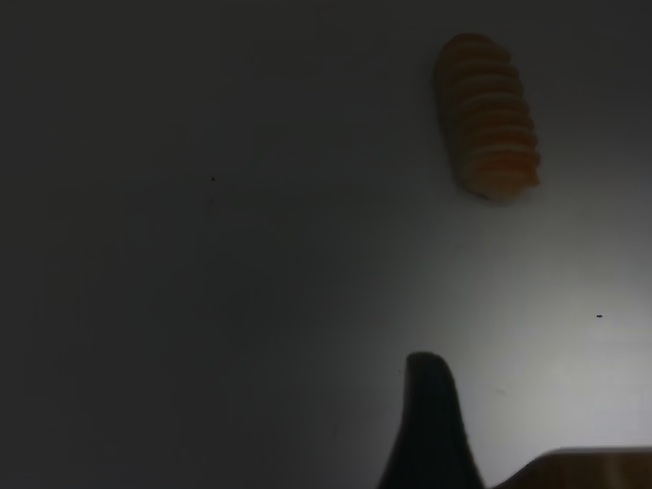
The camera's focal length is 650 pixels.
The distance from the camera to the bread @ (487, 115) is 48.1 cm.
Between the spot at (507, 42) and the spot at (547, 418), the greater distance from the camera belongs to the spot at (507, 42).
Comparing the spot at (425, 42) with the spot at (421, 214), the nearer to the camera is the spot at (421, 214).
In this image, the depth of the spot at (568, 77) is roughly 55.5 cm.
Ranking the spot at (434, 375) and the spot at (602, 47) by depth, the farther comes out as the spot at (602, 47).
